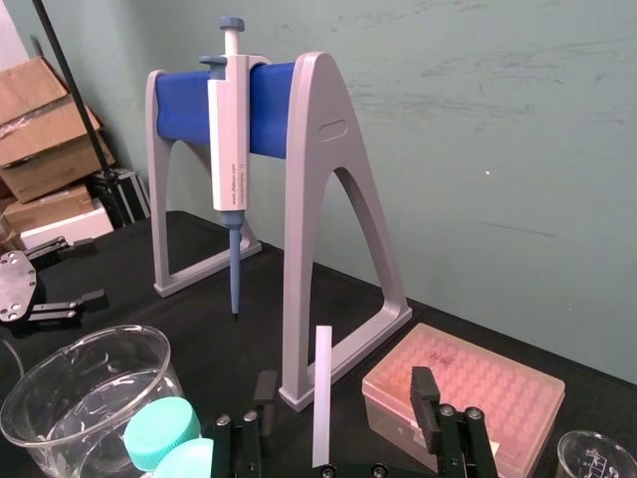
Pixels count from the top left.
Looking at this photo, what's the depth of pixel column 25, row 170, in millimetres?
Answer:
It's 1508 millimetres away.
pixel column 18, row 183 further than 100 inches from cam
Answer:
no
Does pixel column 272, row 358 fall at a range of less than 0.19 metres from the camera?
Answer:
no
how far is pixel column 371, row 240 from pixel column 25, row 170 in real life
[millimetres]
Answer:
I'd say 1682 millimetres.
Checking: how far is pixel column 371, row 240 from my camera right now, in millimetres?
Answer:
Around 365 millimetres.
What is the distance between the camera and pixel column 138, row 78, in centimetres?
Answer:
Approximately 129.9 centimetres.
